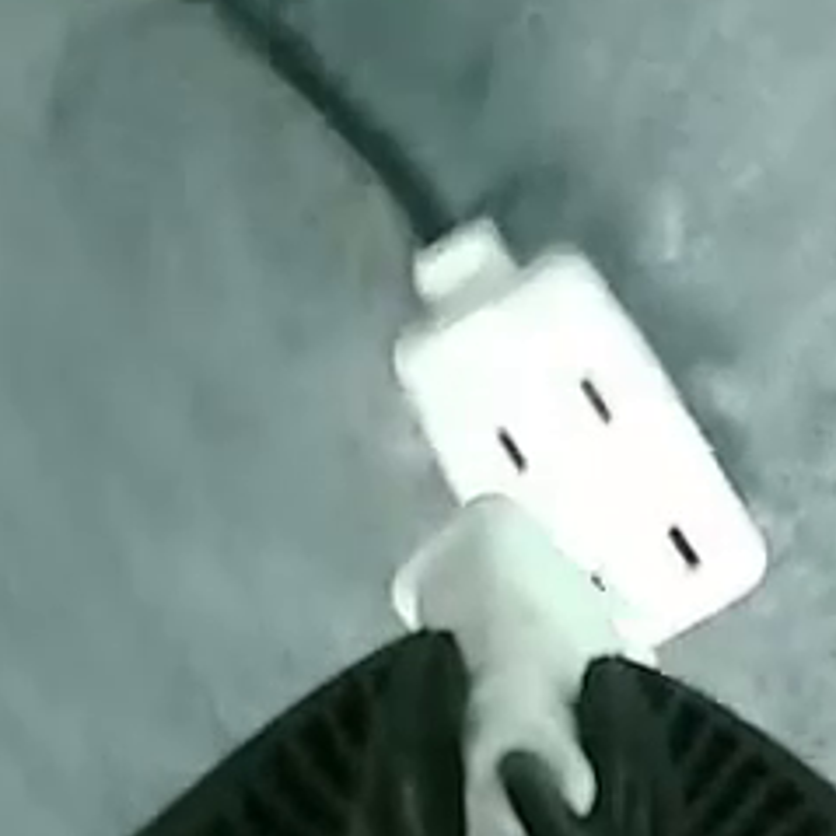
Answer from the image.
Between the small white two-prong plug and the white plastic outlet block, which is nearer the lens? Reply in plain English.
Comparing the white plastic outlet block with the small white two-prong plug, the nearer to the camera is the small white two-prong plug.
Measure longest side of the white plastic outlet block. Reply in plain English.
Tip to tip, the white plastic outlet block measures about 60 mm.
For a 60 mm opening, is the white plastic outlet block narrow enough?
yes
